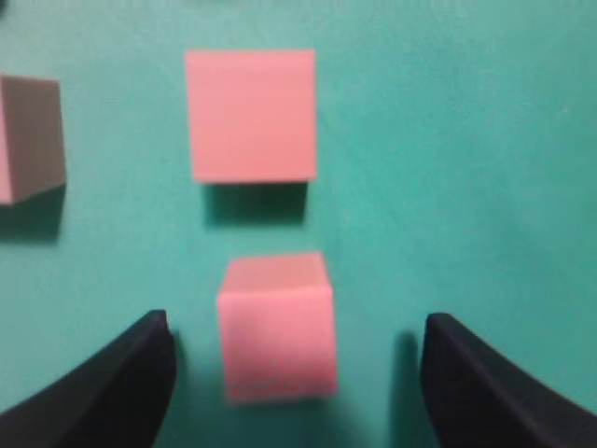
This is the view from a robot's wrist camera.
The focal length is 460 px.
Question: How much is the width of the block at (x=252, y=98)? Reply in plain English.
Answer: 0.030m

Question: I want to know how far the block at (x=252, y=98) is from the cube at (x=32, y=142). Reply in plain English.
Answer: roughly 0.060m

